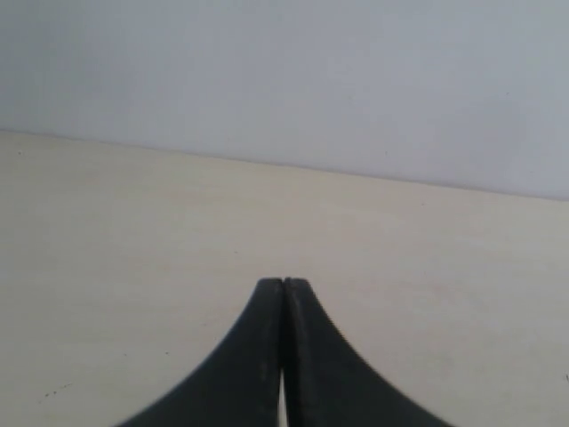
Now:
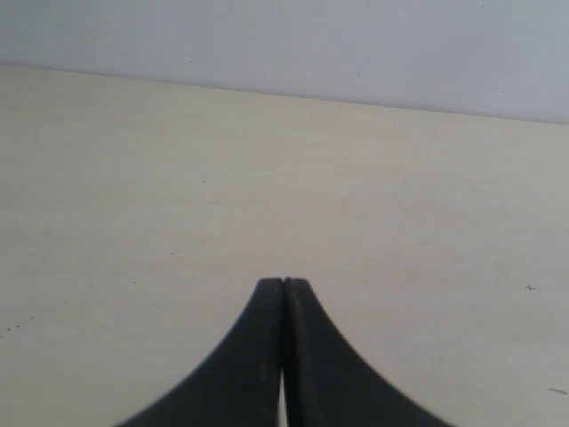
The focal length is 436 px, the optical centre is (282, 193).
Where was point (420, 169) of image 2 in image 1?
[449, 247]
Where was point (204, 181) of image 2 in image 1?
[236, 252]
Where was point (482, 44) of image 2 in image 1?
[507, 127]
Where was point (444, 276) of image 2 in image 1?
[477, 363]
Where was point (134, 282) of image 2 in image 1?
[166, 355]
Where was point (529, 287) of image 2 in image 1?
[566, 378]
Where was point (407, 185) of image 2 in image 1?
[436, 263]
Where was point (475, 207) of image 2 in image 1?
[507, 290]
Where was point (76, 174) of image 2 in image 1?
[117, 243]
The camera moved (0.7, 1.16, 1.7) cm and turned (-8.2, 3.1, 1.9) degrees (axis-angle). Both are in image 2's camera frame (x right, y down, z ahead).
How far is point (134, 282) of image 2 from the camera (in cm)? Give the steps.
Match in image 1: (166, 355)
Lens distortion: small
Corrected for the turn = (166, 355) rotated by (8.2, -3.1, -1.9) degrees = (150, 293)
Parallax in x = 150 - 134 = 16 px
Pixels from centre = 150 - 282 = -132 px
Depth = (focal length * move right - pixels from centre * move ahead) / parallax = (436 * 0.7 - (-132) * 1.7) / 16 = (305.2 - (-224.4)) / 16 = 529.6 / 16 = 33.1 cm
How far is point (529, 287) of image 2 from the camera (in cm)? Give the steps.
Match in image 1: (566, 378)
Lens distortion: small
Corrected for the turn = (566, 378) rotated by (8.2, -3.1, -1.9) degrees = (526, 295)
Parallax in y = 295 - 287 = 8 px, too small to triangulate
Depth by eye: about 40.0 cm
